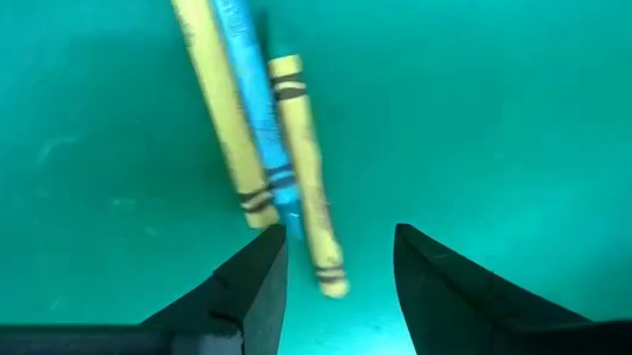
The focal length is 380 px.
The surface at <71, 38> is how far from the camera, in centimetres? Approx. 9.1 centimetres.
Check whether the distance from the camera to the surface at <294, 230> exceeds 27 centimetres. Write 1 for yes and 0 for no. 0
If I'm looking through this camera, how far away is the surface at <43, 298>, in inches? Approx. 4.0 inches.
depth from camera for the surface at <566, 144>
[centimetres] Approx. 18.4 centimetres.
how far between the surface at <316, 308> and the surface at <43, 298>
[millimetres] Approx. 84 millimetres.
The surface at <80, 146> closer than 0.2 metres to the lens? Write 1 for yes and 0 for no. 1
